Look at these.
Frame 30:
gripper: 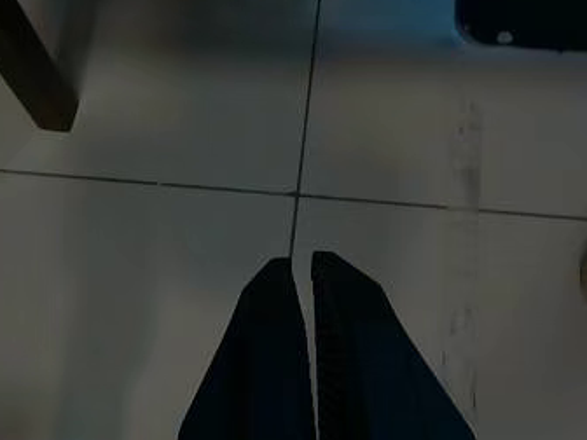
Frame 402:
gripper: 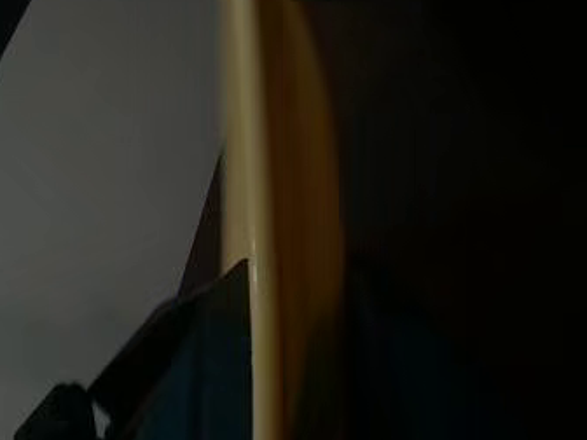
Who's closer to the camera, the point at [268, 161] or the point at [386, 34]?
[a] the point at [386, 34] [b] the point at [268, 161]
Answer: [b] the point at [268, 161]
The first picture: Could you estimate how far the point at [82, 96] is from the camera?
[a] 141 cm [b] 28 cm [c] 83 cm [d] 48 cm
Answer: [c] 83 cm
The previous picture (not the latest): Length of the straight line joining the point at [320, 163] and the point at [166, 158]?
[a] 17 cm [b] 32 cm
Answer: [a] 17 cm
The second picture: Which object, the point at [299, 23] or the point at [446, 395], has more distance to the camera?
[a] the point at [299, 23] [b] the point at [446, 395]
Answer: [a] the point at [299, 23]
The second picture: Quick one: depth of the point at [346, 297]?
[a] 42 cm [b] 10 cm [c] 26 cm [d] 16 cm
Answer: [b] 10 cm
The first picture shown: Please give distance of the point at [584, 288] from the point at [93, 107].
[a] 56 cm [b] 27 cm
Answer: [a] 56 cm
